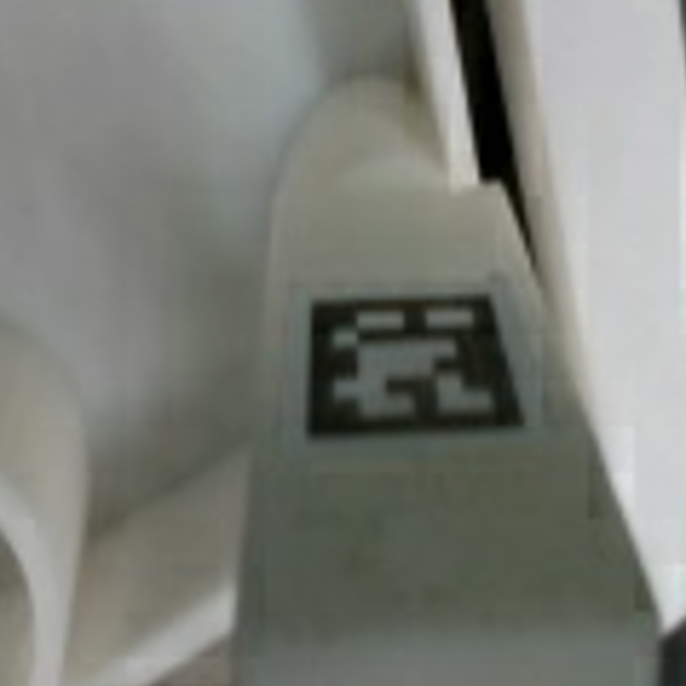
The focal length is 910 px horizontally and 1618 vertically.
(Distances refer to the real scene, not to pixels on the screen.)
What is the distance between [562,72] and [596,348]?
24mm

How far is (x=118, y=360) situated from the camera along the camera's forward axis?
156mm

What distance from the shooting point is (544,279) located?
13.4 centimetres

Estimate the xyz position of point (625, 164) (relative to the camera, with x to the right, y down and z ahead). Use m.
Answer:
(0.040, -0.014, 0.127)

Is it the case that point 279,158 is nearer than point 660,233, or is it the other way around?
point 660,233

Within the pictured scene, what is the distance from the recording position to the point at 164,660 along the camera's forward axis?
0.147m

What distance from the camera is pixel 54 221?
0.149 m

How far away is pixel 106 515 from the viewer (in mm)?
162

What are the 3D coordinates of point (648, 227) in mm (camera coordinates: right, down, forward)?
(44, -9, 129)

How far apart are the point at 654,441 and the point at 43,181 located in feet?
0.324

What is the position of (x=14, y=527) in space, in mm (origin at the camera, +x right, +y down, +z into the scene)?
(-49, 15, 138)

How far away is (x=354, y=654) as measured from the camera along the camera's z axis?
67 millimetres

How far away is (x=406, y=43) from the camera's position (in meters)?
0.149

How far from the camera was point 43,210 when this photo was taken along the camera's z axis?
0.149 metres

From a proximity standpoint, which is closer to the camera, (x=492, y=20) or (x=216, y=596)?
(x=492, y=20)

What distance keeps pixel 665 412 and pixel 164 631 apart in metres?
0.081

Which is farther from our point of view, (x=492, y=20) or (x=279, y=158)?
(x=279, y=158)

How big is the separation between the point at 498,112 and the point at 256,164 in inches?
1.60

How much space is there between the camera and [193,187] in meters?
0.151

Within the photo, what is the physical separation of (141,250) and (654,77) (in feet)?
0.270

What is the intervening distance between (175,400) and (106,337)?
0.043 feet
